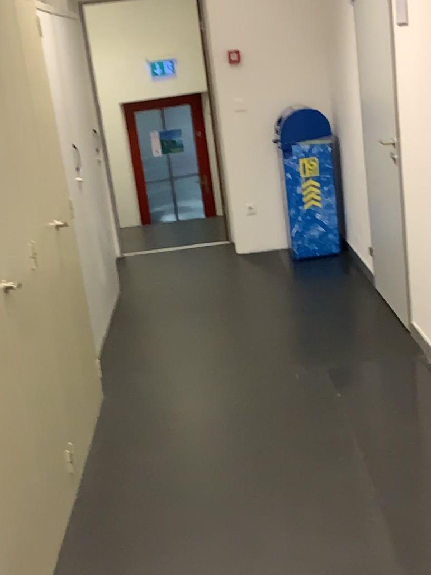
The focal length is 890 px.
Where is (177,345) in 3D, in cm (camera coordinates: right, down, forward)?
(-21, 32, 489)

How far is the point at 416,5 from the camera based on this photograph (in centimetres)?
363

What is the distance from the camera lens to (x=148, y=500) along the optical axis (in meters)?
3.26

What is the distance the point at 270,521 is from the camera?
119 inches

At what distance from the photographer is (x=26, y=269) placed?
3.22m

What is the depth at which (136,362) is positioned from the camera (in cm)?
469

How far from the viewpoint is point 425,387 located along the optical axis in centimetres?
396

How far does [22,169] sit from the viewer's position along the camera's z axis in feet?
11.0

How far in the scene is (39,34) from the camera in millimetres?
4365

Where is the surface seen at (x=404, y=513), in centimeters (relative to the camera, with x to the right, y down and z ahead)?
(63, 76, 297)

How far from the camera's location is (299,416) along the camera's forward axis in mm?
3813

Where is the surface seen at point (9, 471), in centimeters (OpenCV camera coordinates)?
(-61, 55, 267)
